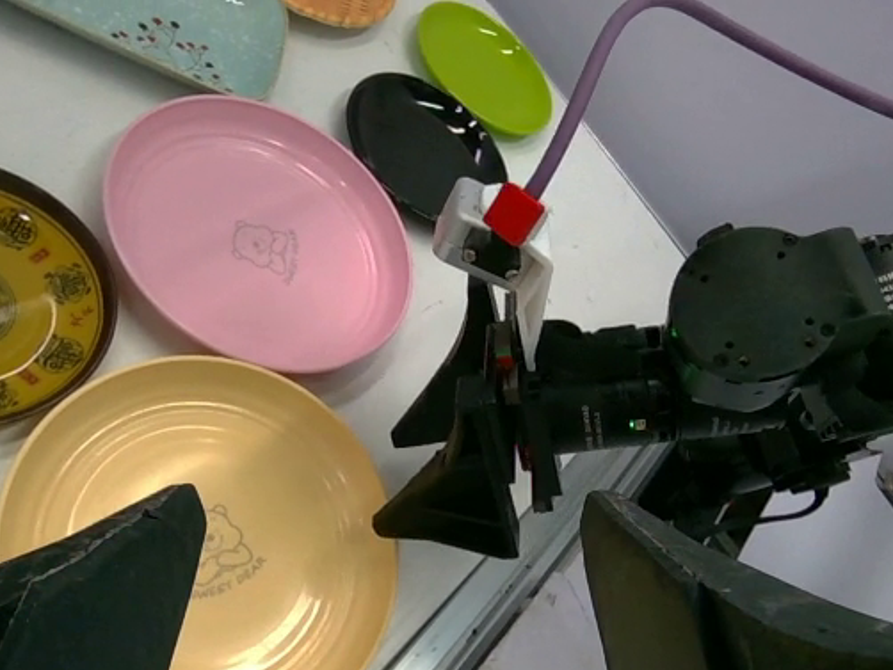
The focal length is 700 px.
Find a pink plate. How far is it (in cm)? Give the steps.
Location: (255, 231)
Edges: (142, 119), (372, 349)
Size in the image = sqrt((372 - 142)^2 + (349 - 119)^2) = 325 px
Real size ≈ 19.8 cm
Depth = focal length * real size / size in the image = 700 * 19.8 / 325 = 42.6 cm
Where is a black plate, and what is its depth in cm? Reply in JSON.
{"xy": [413, 134], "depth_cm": 56.6}
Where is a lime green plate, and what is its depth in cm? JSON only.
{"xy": [472, 54], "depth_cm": 65.6}
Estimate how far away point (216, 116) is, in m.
0.459
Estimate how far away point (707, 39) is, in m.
0.674
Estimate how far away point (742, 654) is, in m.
0.076
